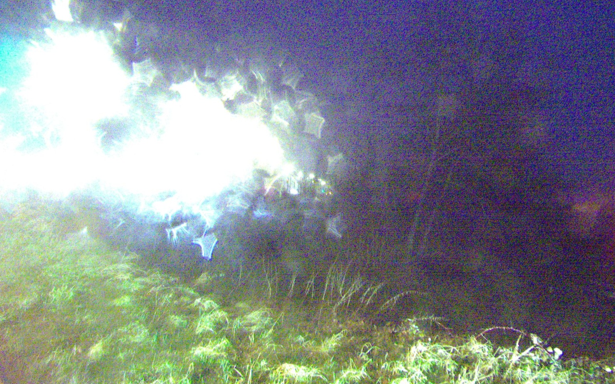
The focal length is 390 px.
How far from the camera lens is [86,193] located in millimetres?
19503

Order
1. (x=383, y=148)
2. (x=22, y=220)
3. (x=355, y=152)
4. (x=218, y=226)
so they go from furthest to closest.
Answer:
(x=355, y=152) > (x=383, y=148) > (x=218, y=226) > (x=22, y=220)

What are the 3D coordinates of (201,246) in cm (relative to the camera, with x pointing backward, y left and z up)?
(-2224, 600, -297)

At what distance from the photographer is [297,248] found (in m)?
31.9

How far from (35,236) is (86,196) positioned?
13.8 metres

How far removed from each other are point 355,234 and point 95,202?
1533 cm

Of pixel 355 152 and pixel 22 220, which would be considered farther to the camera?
pixel 355 152

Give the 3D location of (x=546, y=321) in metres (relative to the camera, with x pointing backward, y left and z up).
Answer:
(-20.34, -12.80, -6.67)

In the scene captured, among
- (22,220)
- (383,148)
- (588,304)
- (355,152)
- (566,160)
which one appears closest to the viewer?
(22,220)

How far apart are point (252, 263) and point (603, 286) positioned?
2853cm

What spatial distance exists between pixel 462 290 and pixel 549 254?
56185 mm

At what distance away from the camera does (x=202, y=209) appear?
31.2 meters

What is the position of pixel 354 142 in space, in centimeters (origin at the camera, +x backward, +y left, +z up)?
(-7618, -908, 920)

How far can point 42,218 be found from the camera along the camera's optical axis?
943cm

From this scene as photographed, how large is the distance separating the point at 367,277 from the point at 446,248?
7776 millimetres

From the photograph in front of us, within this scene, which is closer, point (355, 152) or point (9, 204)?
point (9, 204)

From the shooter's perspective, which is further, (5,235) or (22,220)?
(22,220)

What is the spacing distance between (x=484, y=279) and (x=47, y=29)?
3162 centimetres

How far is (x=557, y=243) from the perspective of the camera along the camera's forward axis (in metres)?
69.0

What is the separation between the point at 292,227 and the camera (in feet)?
107

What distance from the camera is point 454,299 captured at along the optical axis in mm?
20635

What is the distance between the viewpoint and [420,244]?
2708 cm

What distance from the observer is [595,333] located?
67.5 ft
